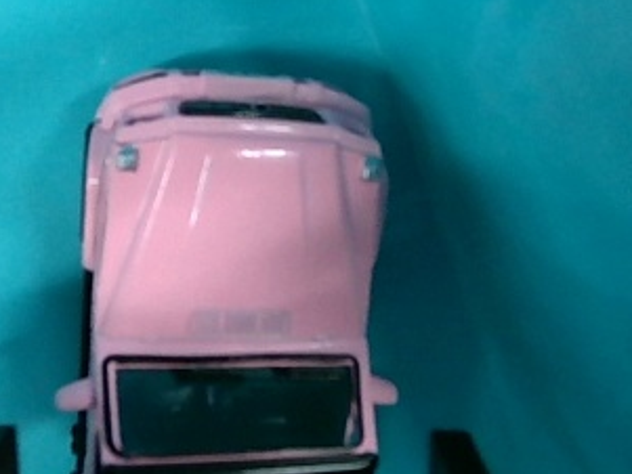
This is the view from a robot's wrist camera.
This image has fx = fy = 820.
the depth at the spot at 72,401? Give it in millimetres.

Its depth is about 145 mm.

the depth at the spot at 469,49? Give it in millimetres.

Its depth is about 131 mm.

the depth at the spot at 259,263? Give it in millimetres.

Its depth is about 135 mm.

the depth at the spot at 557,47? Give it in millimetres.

Its depth is about 110 mm.

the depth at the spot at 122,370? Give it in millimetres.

Its depth is about 131 mm.

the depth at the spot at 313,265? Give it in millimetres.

Its depth is about 138 mm.

